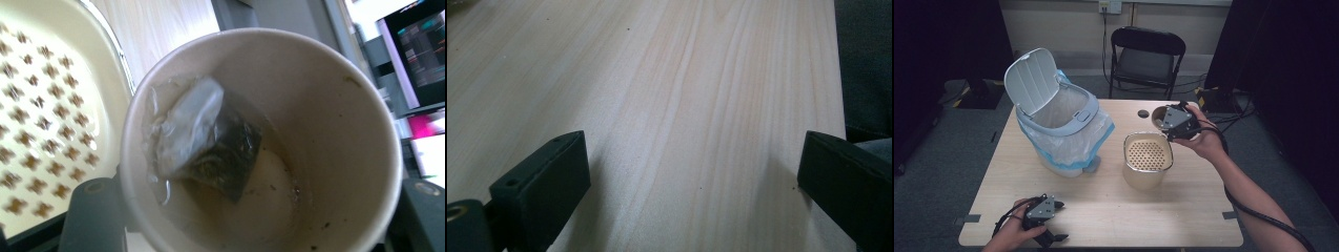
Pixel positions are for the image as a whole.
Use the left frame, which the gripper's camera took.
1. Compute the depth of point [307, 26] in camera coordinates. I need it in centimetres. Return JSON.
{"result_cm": 144.6}
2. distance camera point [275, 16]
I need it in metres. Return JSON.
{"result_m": 1.564}
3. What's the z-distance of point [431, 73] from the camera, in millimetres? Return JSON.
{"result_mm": 1191}
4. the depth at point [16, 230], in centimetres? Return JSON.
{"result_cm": 10.5}
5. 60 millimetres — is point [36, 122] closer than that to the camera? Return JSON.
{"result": false}
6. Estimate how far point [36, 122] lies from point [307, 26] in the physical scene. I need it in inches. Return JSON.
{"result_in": 63.3}
